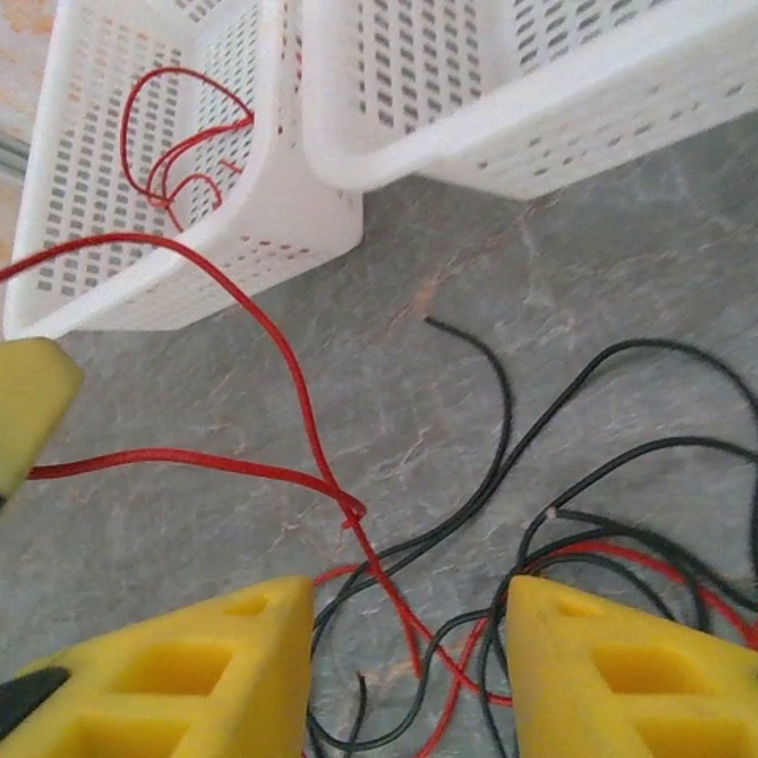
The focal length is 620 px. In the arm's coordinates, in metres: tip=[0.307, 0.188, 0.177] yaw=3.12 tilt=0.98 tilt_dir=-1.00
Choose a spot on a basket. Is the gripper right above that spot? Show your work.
Basket: pixel (283, 221)
Where the gripper would land: (709, 583)
Gap right in the image ~ -0.149 m
Gap up in the image ~ 0.163 m
Image right, in the arm's axes = (cos(yaw), sin(yaw)) = (cos(3.12), sin(3.12)) = (-1.000, 0.022)
Image up, in the arm's axes = (-sin(yaw), cos(yaw)) = (-0.022, -1.000)
Move = gap right * image right + gap up * image up = -0.149 * (-1.000, 0.022) + 0.163 * (-0.022, -1.000) = (0.145, -0.166) m
New position = tip + move = (0.307, 0.188) + (0.145, -0.166) = (0.452, 0.022) m
Length of the move = sqrt(0.145**2 + (-0.166)**2) = 0.220 m
Lined up (within 0.02 m)? 0.220 >= 0.02, so no
